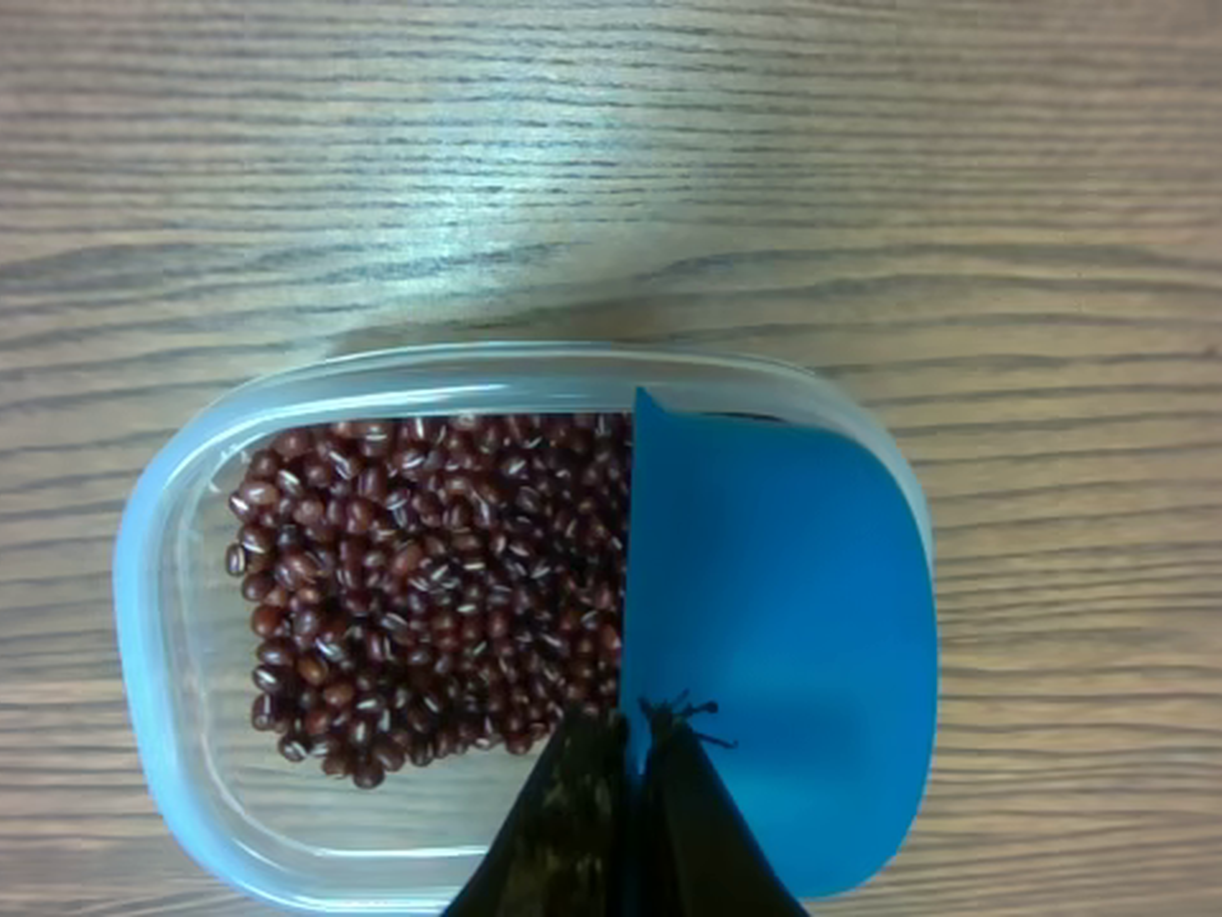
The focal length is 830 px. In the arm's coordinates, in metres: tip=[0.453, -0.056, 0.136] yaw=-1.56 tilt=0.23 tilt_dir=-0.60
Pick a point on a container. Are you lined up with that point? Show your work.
Container: at (258, 836)
Going straight down, the gripper lands at: (631, 697)
Gap right in the image ~ -0.072 m
Gap up in the image ~ -0.063 m
Image right, in the arm's axes = (cos(yaw), sin(yaw)) = (cos(-1.56), sin(-1.56)) = (0.011, -1.000)
Image up, in the arm's axes = (-sin(yaw), cos(yaw)) = (1.000, 0.011)
Move = gap right * image right + gap up * image up = -0.072 * (0.011, -1.000) + (-0.063) * (1.000, 0.011) = (-0.064, 0.071) m
Goal = tip + move = (0.453, -0.056) + (-0.064, 0.071) = (0.389, 0.015) m
Distance to move = sqrt((-0.064)**2 + 0.071**2) = 0.096 m
Lined up (within 0.02 m)? 0.096 >= 0.02, so no
